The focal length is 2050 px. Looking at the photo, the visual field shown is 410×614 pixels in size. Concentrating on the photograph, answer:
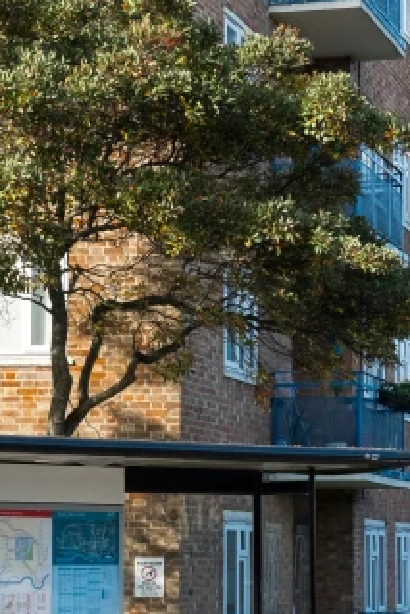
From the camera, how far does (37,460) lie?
1619 cm

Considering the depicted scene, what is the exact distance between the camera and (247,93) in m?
17.1

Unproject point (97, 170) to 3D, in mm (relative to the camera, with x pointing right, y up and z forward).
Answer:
(-854, 1082, 16220)

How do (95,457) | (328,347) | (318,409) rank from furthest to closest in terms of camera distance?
1. (318,409)
2. (328,347)
3. (95,457)

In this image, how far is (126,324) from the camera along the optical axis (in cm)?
2068

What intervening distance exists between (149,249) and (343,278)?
4.02m

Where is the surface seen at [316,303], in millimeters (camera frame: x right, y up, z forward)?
(969, 34, 17774)

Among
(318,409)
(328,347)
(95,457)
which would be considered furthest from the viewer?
(318,409)

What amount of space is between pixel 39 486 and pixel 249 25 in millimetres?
10009

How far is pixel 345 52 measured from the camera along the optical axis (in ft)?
93.1

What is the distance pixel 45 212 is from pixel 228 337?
18.5ft

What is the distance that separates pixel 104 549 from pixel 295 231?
3.01 m

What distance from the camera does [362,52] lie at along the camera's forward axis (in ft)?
93.0

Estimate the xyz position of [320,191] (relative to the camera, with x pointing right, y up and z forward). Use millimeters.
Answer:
(1027, 1028, 18206)

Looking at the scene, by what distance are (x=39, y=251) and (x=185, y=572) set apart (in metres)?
6.34

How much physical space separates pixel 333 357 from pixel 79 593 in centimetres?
372

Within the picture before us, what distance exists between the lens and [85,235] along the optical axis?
16.7 metres

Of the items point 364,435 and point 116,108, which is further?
point 364,435

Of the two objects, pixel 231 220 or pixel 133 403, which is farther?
pixel 133 403

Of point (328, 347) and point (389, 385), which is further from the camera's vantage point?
point (389, 385)

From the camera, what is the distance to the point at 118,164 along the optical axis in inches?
671

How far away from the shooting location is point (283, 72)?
59.5ft

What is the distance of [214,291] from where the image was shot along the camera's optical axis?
1958 centimetres
